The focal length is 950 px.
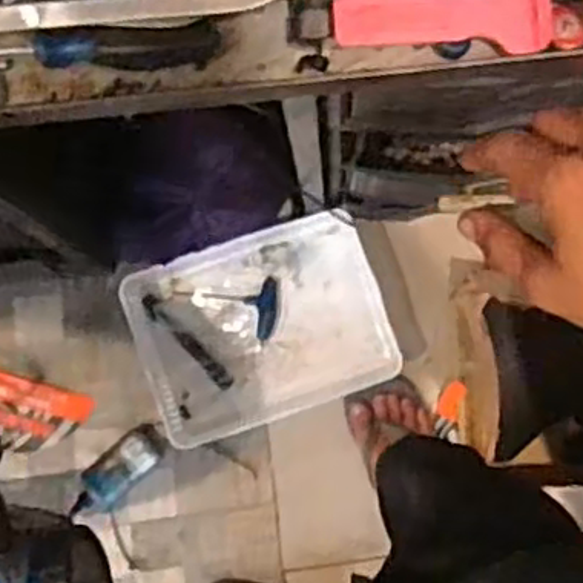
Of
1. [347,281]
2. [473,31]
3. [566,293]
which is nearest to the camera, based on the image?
[566,293]

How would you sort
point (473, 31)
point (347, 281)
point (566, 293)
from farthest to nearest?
1. point (347, 281)
2. point (473, 31)
3. point (566, 293)

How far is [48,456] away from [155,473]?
0.15 meters

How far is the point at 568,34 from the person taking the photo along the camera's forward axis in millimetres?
530

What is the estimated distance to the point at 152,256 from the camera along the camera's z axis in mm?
1276

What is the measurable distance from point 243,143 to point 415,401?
17.19 inches

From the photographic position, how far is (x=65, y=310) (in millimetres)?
1380

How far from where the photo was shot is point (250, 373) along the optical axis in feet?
4.48

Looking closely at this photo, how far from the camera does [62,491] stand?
138.0cm

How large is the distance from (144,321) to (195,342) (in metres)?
0.07

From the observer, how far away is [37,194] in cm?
120.7

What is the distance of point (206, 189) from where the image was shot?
48.75 inches

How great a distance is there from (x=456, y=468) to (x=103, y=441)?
27.14 inches

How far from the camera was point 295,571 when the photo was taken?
4.492 feet

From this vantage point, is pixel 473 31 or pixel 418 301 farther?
pixel 418 301

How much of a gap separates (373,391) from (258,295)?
0.21 m

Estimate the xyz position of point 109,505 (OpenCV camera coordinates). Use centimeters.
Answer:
(-24.4, 29.1, 137.2)

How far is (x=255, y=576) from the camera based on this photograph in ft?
4.48

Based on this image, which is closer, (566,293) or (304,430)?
(566,293)

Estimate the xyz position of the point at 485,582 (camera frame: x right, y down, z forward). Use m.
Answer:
(0.109, 0.163, 0.536)

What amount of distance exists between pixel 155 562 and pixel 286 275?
0.43 metres

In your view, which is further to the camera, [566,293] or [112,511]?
[112,511]

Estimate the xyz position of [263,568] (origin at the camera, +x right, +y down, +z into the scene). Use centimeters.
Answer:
(-3.5, 38.2, 136.6)
